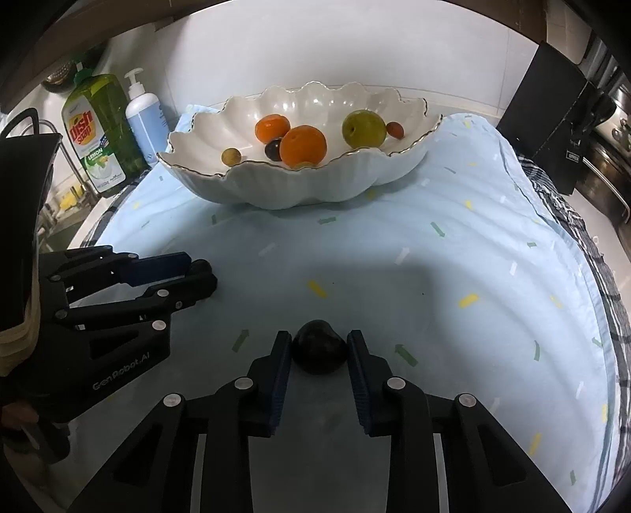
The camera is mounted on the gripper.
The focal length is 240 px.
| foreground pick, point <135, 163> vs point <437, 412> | point <437, 412> |
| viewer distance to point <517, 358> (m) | 0.107 |
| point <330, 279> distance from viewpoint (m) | 0.155 |
